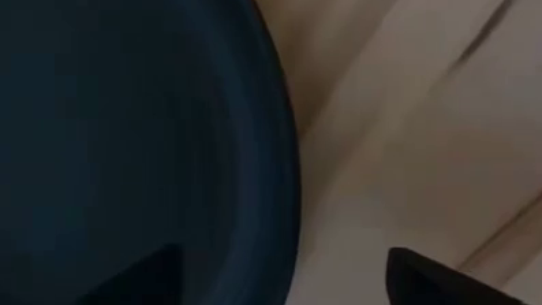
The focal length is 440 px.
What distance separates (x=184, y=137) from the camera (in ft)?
0.397

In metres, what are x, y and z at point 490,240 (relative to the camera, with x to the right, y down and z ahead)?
(0.054, 0.022, 0.109)

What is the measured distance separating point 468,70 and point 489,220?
37 mm

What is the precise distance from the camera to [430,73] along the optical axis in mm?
105

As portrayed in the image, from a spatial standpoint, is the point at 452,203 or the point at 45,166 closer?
the point at 452,203

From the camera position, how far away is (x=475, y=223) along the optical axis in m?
0.109

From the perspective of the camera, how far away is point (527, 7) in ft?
0.319

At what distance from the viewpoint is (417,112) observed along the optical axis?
10.7cm

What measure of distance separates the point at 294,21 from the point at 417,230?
0.198ft

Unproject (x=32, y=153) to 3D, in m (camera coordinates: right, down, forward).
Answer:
(-0.072, 0.000, 0.130)

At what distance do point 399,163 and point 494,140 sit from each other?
0.85 inches

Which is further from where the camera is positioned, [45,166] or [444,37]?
[45,166]

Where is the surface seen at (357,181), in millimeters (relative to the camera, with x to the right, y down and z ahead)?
(22, 8, 114)

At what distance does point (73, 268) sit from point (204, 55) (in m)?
0.077

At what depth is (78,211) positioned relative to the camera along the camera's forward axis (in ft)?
0.427

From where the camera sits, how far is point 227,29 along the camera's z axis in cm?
11.1

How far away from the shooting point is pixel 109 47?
12.0 cm

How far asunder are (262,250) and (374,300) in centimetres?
3.4

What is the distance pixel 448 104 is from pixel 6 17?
11.9cm

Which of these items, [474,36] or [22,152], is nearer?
[474,36]

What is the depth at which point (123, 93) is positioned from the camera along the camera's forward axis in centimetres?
12.2
